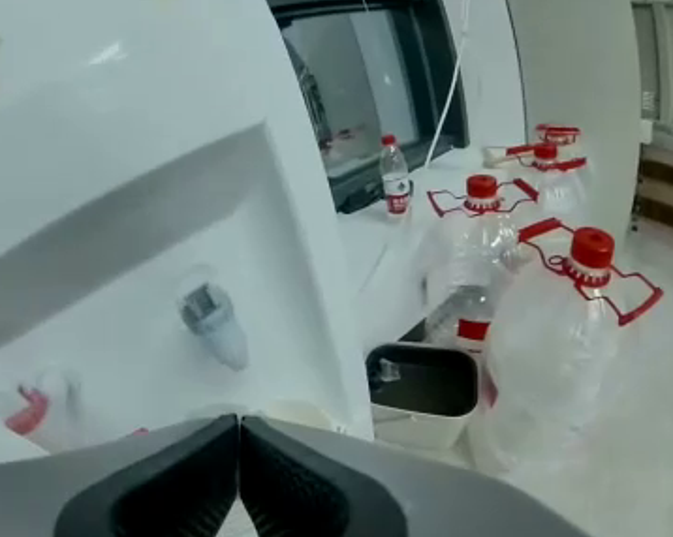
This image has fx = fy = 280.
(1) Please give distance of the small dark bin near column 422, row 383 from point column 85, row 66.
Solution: ~69.6 cm
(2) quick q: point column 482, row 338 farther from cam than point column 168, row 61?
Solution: yes
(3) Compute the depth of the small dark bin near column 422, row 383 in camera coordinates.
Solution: ~61.4 cm
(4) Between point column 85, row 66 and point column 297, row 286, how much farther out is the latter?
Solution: ~10.3 cm
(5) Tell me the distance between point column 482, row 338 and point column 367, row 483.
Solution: ~62.6 cm
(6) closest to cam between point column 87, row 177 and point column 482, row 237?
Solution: point column 87, row 177
